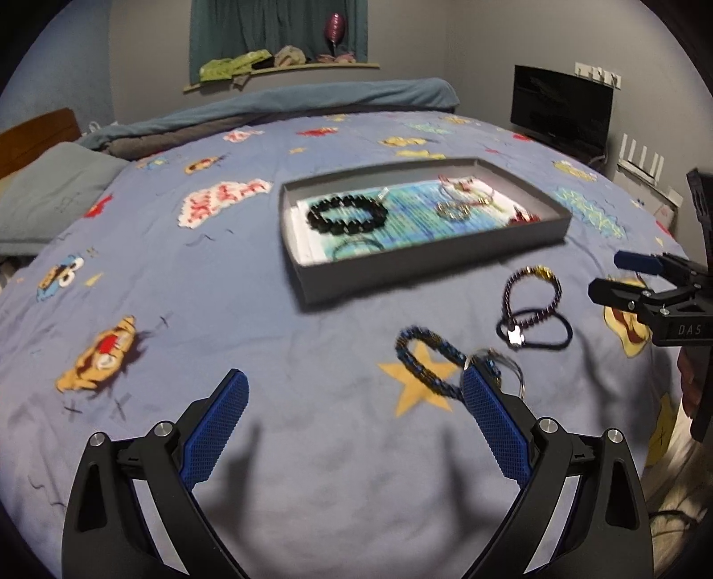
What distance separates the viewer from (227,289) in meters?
0.218

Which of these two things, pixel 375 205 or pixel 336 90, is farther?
pixel 336 90

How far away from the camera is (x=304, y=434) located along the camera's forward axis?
0.421 feet

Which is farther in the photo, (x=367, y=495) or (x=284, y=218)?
(x=284, y=218)

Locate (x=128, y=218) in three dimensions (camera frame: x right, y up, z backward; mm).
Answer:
(-401, 133, -344)

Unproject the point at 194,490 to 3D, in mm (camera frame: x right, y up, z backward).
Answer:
(-83, -101, -96)

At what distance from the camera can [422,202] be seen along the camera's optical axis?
1.029 ft

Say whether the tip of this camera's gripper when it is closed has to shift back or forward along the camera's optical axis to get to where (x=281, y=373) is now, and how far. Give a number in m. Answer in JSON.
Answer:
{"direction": "forward", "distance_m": 0.023}

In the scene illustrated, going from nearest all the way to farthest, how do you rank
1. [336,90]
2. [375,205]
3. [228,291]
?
[228,291]
[375,205]
[336,90]

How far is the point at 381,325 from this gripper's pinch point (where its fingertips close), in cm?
5.4

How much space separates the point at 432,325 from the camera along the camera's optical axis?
17.9 centimetres

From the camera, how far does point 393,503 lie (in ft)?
0.349

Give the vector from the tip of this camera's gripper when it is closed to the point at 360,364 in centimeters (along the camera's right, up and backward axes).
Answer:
(0.3, -0.7, -2.9)

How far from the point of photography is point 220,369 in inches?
5.96

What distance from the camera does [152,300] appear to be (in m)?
0.210

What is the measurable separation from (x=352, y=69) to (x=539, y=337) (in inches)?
97.51

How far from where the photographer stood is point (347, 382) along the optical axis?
0.495ft

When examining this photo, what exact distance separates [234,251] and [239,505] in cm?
22.9

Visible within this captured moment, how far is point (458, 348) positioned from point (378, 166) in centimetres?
26.5

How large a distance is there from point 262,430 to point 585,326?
241 millimetres

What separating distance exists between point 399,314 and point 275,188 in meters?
0.295

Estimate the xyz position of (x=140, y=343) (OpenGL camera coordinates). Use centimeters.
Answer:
(-16.9, -3.8, -16.3)

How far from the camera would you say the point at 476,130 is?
74.1 centimetres

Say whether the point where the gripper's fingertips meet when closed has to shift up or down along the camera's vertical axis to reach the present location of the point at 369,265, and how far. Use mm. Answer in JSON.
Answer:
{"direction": "up", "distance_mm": 55}

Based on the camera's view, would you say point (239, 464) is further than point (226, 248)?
No

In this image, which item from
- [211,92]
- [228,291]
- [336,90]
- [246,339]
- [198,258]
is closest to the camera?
[246,339]

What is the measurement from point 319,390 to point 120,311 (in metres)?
0.225
